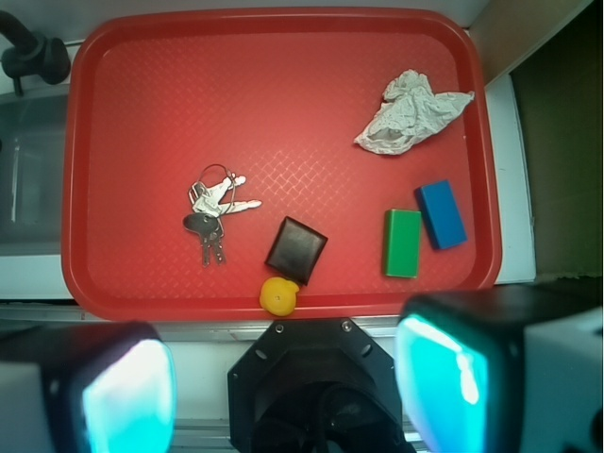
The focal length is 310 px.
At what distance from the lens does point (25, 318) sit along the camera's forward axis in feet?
0.938

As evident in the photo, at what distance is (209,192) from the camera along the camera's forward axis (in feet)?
0.960

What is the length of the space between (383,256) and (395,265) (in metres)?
0.015

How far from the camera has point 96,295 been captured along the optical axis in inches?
11.04

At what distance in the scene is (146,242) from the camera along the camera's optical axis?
29.2 centimetres

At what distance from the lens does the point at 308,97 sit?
0.306 metres

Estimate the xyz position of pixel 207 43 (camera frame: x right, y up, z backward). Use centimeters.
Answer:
(-8.2, 19.2, -31.0)

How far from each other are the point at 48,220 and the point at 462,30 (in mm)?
464

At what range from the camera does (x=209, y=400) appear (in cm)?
28.0

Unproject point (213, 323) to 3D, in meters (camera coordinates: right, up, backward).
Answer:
(-0.067, -0.085, -0.285)

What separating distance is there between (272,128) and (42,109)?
0.798 ft

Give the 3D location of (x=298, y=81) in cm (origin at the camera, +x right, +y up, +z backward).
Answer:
(1.2, 14.9, -30.8)

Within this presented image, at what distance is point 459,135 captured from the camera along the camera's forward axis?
0.305 metres

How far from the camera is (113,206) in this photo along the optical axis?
11.58 inches

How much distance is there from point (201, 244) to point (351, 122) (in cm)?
18.8

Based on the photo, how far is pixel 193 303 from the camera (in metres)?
0.282

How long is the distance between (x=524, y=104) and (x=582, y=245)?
156 millimetres

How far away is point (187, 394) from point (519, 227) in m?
0.362
